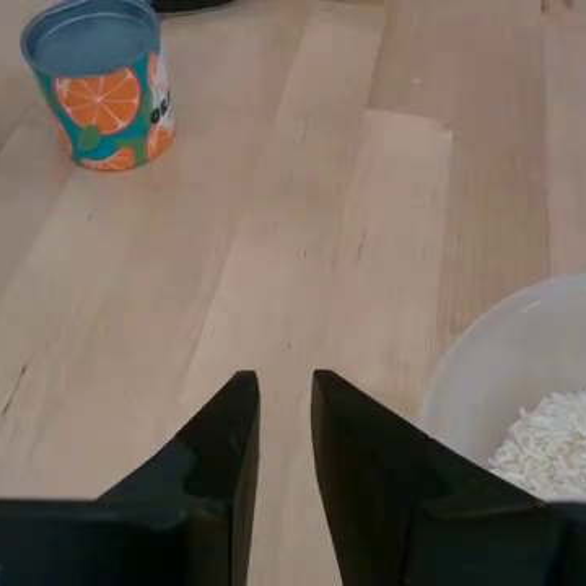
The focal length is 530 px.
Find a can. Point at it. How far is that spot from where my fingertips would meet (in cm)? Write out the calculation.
Where the fingertips would meet: at (281, 391), depth ≈ 11.0 cm
Can: at (91, 48), depth ≈ 25.0 cm
Ahead = object depth - fingertip depth = 25.0 - 11.0 = 14.0 cm
Right of the fingertips ≈ -7.7 cm
Down from the fingertips ≈ -13.9 cm
Straight-line distance = sqrt(ahead^2 + right^2 + down^2) = sqrt(14.0^2 + (-7.7)^2 + (-13.9)^2) = 21.2 cm
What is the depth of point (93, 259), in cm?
24.4
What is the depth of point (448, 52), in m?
0.313
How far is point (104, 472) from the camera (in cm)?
19.3
